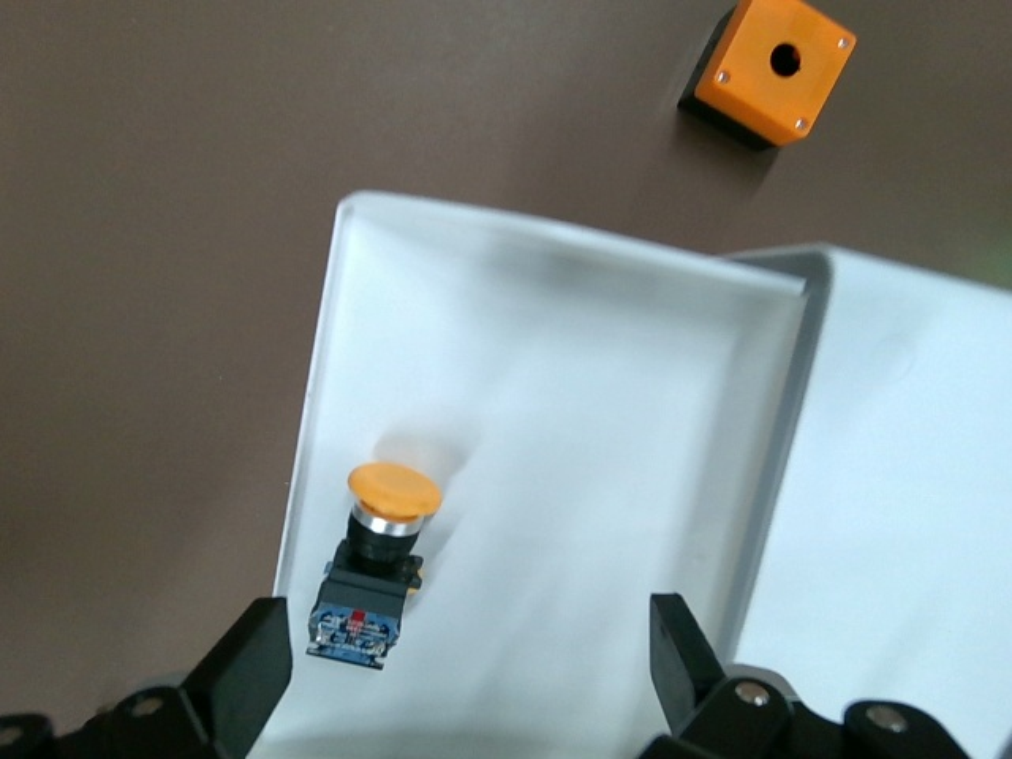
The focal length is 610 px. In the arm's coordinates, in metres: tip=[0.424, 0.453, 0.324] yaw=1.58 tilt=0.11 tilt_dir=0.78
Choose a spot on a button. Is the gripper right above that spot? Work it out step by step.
Button: at (375, 557)
Going straight down, the gripper lands at: (463, 462)
Gap right in the image ≈ -0.037 m
Gap up in the image ≈ -0.030 m
Image right, in the arm's axes = (cos(yaw), sin(yaw)) = (cos(1.58), sin(1.58)) = (-0.009, 1.000)
Image up, in the arm's axes = (-sin(yaw), cos(yaw)) = (-1.000, -0.009)
Move = gap right × image right + gap up × image up = -0.037 × (-0.009, 1.000) + (-0.030) × (-1.000, -0.009) = (0.030, -0.037) m
Target = tip + move = (0.424, 0.453) + (0.030, -0.037) = (0.454, 0.416) m
Length of the move = √(0.030² + (-0.037)²) = 0.048 m
Lined up (within 0.02 m)? 0.048 ≥ 0.02, so no
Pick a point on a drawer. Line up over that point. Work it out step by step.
Drawer: at (524, 301)
Going straight down, the gripper lands at: (463, 462)
Gap right in the image ≈ 0.029 m
Gap up in the image ≈ 0.073 m
Image right, in the arm's axes = (cos(yaw), sin(yaw)) = (cos(1.58), sin(1.58)) = (-0.009, 1.000)
Image up, in the arm's axes = (-sin(yaw), cos(yaw)) = (-1.000, -0.009)
Move = gap right × image right + gap up × image up = 0.029 × (-0.009, 1.000) + 0.073 × (-1.000, -0.009) = (-0.073, 0.028) m
Target = tip + move = (0.424, 0.453) + (-0.073, 0.028) = (0.351, 0.481) m
Length of the move = √((-0.073)² + 0.028²) = 0.078 m
Lined up already (within 0.02 m)? 0.078 ≥ 0.02, so no
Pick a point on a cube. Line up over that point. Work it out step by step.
Cube: at (769, 71)
Going straight down, the gripper lands at: (463, 462)
Gap right in the image ≈ 0.209 m
Gap up in the image ≈ 0.212 m
Image right, in the arm's axes = (cos(yaw), sin(yaw)) = (cos(1.58), sin(1.58)) = (-0.009, 1.000)
Image up, in the arm's axes = (-sin(yaw), cos(yaw)) = (-1.000, -0.009)
Move = gap right × image right + gap up × image up = 0.209 × (-0.009, 1.000) + 0.212 × (-1.000, -0.009) = (-0.214, 0.207) m
Target = tip + move = (0.424, 0.453) + (-0.214, 0.207) = (0.210, 0.660) m
Length of the move = √((-0.214)² + 0.207²) = 0.298 m
Lined up already (within 0.02 m)? 0.298 ≥ 0.02, so no
